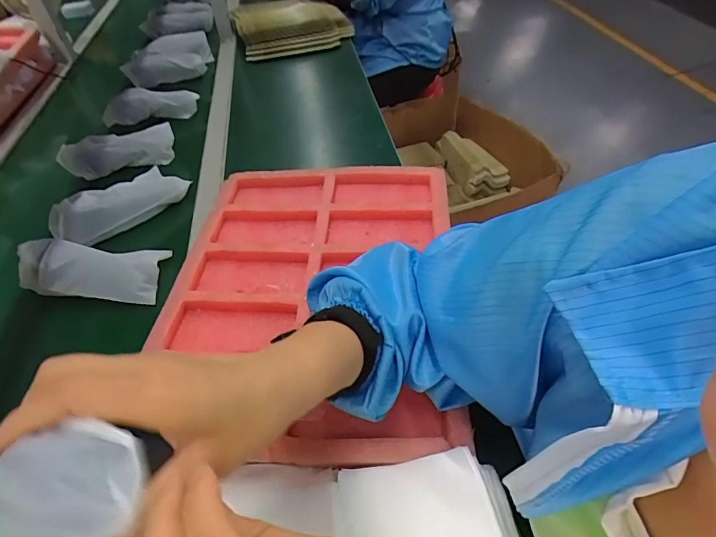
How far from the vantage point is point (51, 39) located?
1.048 meters

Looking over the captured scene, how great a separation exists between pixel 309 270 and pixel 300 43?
80.1cm

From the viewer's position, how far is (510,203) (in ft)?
3.421

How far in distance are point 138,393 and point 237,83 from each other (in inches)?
41.21

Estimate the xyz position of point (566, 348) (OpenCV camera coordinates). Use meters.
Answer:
(0.118, 0.046, 0.257)

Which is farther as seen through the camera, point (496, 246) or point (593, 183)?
point (496, 246)

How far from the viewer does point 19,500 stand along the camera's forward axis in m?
0.167

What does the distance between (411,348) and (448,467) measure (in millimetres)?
100

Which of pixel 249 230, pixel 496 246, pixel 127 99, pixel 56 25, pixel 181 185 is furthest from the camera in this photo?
pixel 56 25

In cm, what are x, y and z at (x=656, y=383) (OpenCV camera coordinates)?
(13.1, 5.1, 20.1)

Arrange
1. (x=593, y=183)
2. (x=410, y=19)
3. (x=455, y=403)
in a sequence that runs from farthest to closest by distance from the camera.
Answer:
(x=410, y=19), (x=455, y=403), (x=593, y=183)

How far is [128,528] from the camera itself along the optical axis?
171 millimetres

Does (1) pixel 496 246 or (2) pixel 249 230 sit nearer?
(1) pixel 496 246

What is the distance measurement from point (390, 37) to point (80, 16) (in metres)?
0.954

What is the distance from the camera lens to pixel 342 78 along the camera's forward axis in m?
0.949

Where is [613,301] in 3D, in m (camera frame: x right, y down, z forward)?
(0.124, 0.016, 0.221)

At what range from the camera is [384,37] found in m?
1.330

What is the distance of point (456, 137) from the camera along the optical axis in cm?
142.9

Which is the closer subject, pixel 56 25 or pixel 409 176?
pixel 409 176

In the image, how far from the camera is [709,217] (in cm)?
19.6

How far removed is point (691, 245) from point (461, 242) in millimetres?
168

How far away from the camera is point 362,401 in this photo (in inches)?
13.82

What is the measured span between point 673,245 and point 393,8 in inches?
51.02
